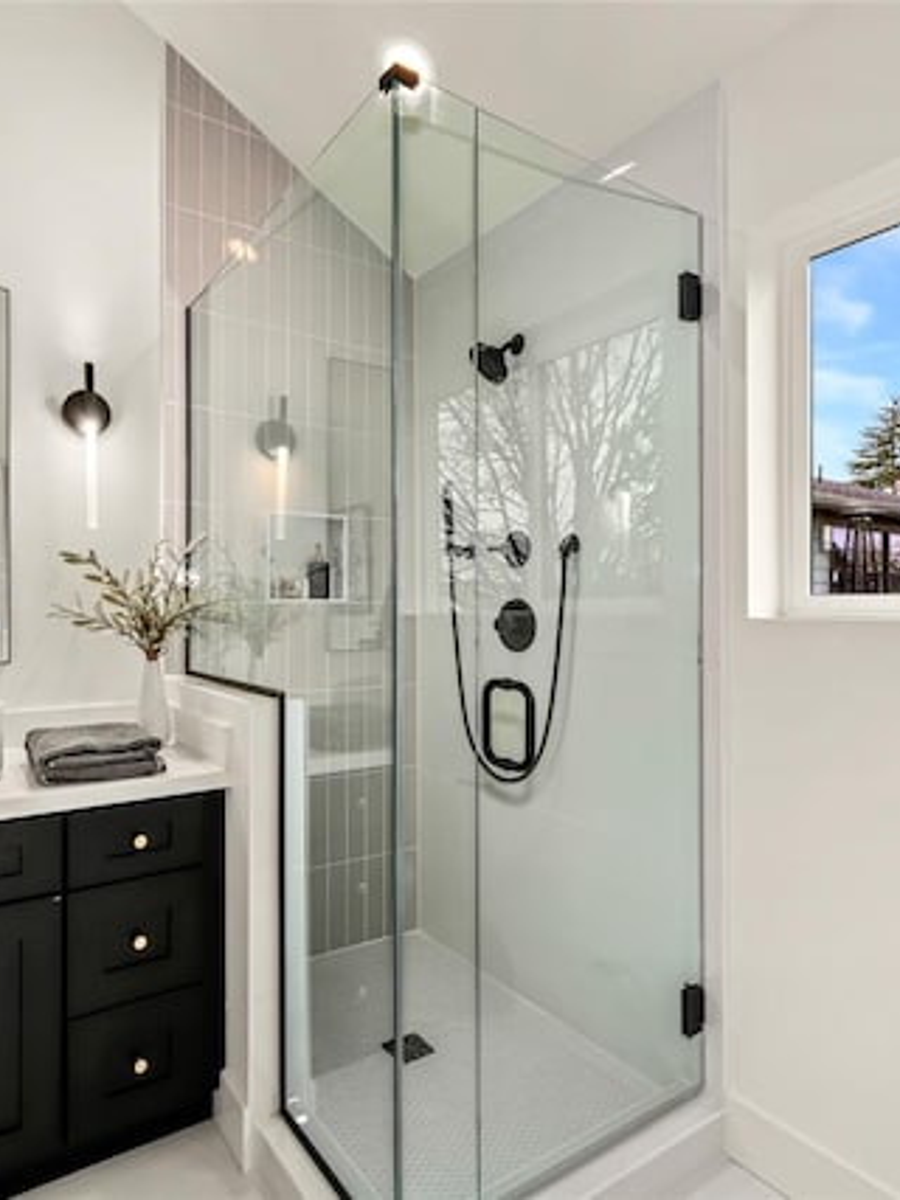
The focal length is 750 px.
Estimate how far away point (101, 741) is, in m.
1.813
